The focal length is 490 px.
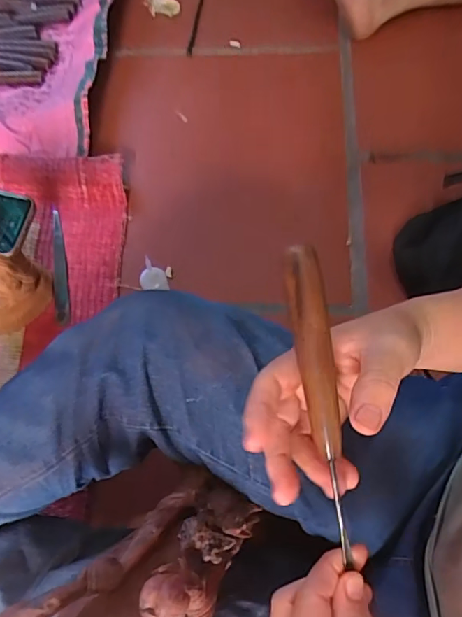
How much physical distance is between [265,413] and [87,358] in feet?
0.620

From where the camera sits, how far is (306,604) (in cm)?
22.4

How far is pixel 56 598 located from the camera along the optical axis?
0.256 metres

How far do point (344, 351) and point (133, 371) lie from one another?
0.551 feet

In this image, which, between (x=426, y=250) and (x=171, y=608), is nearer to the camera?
(x=171, y=608)

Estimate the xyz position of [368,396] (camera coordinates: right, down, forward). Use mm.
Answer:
(70, 48, 247)

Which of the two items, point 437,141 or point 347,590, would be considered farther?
point 437,141

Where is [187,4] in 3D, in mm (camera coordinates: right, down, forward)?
(-81, -534, 999)

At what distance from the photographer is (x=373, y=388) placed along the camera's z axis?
248 mm

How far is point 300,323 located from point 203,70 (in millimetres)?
817

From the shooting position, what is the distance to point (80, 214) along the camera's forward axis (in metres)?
0.777

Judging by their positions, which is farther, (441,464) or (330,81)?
(330,81)

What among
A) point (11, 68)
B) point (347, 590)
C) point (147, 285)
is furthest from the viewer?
point (11, 68)

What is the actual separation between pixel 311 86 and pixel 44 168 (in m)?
0.476

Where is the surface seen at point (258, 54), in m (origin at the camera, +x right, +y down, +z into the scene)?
(0.046, -0.421, 0.932)

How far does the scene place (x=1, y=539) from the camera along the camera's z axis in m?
0.408

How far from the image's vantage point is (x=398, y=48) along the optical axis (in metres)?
0.947

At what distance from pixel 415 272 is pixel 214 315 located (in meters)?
0.396

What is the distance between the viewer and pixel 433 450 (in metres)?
0.372

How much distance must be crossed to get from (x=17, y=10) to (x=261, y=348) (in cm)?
91.1

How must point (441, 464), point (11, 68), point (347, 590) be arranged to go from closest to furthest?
1. point (347, 590)
2. point (441, 464)
3. point (11, 68)

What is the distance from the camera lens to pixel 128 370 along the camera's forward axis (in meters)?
0.372

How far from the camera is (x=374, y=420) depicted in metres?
0.242
